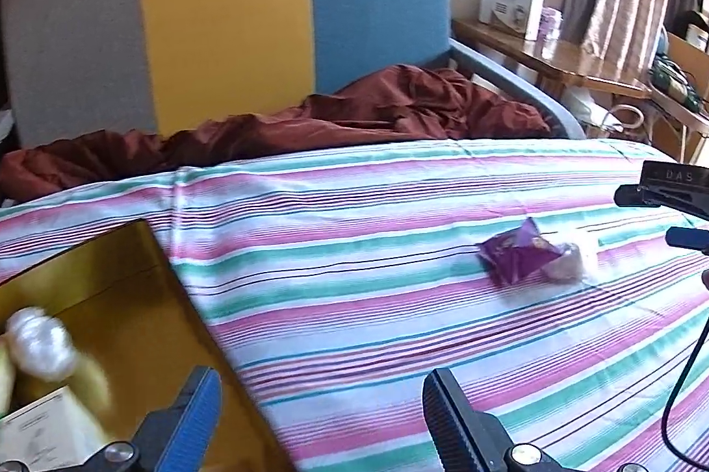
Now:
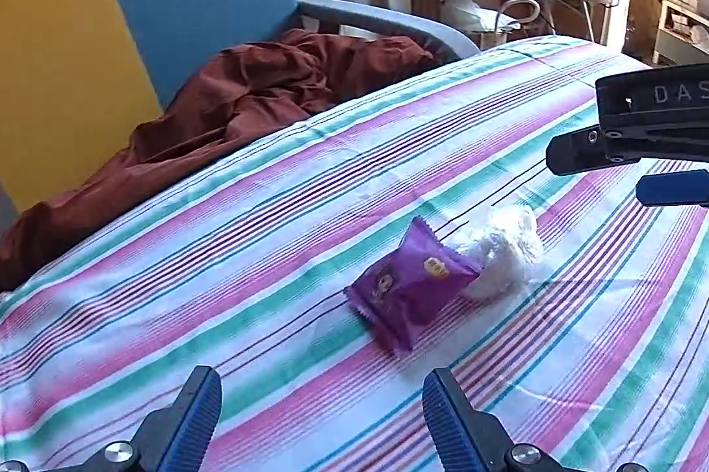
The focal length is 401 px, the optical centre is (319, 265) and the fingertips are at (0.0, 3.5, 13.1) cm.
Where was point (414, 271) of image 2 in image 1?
[525, 241]
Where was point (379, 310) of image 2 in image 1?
[498, 259]
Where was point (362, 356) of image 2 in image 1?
[482, 282]
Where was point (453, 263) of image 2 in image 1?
[548, 244]
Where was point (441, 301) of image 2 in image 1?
[534, 266]
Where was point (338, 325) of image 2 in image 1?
[469, 262]
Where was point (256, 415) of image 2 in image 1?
[411, 291]
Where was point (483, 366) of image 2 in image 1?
[547, 313]
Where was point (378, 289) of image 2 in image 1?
[501, 246]
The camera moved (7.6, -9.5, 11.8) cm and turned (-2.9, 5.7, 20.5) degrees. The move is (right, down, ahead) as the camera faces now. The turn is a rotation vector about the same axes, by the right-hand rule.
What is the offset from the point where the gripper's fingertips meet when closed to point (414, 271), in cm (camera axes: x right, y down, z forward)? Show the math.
Match in image 1: (525, 241)
Lens distortion: too large to triangulate
Estimated depth ≈ 20.0 cm
Right of the camera = (x − centre x) × depth ÷ focal length = (414 − 319) × 20.0 ÷ 401 = 4.7 cm
Down from the camera = (y − centre y) × depth ÷ focal length = (271 − 265) × 20.0 ÷ 401 = 0.3 cm
Offset = (right, down, depth) − fingertips = (4.7, 0.3, 20.0) − (0.0, 3.5, 13.1) = (4.7, -3.2, 6.9) cm
Between the fingers? no
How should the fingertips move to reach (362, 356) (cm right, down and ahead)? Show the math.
Match in image 1: (482, 282)
Lens distortion: small
Without the rotation = (482, 282) rotated by (2.9, -5.7, -20.5) degrees = (431, 212)
Shift in y = 212 − 356 = -144 px
Pixels from centre = 212 − 265 = -53 px
Depth = (focal length × move down − pixels from centre × move ahead) ÷ shift = (401 × (-9.5) − (-53) × 11.8) ÷ (-144) = (-3809.5 − (-625.4)) ÷ (-144) = -3184.1 ÷ (-144) = 22.1 cm
Right of the camera = (x − centre x) × depth ÷ focal length = (362 − 319) × 22.1 ÷ 401 = 2.4 cm
Down from the camera = (y − centre y) × depth ÷ focal length = (356 − 265) × 22.1 ÷ 401 = 5.0 cm
Offset = (right, down, depth) − fingertips = (2.4, 5.0, 22.1) − (0.0, 3.5, 13.1) = (2.4, 1.5, 9.0) cm
Between the fingers? no
